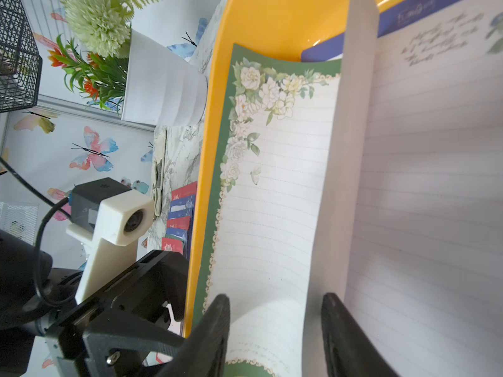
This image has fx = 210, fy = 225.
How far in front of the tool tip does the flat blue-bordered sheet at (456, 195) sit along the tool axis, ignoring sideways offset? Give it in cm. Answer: 1.7
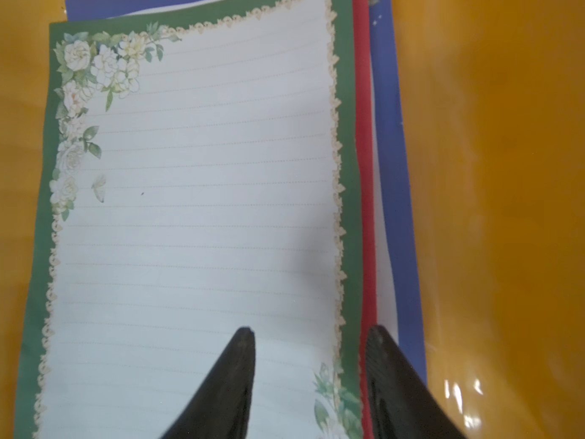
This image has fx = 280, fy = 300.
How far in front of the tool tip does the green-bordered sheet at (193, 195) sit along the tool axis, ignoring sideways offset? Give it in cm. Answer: 5.5
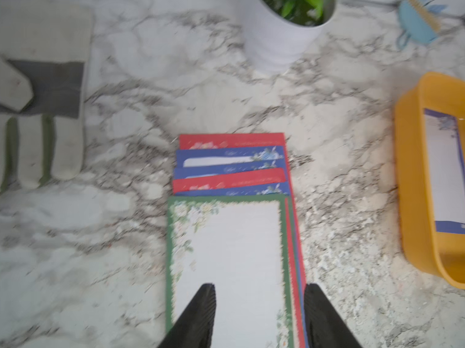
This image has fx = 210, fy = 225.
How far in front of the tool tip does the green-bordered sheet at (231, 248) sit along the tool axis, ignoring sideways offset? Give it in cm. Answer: 15.2
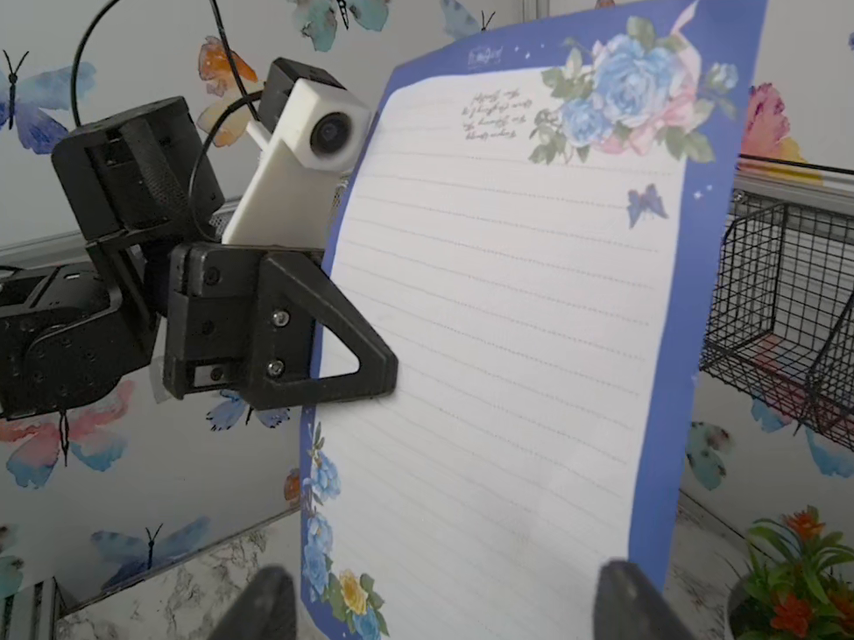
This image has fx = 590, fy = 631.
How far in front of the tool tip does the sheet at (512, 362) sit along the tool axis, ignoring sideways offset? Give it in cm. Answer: 9.2
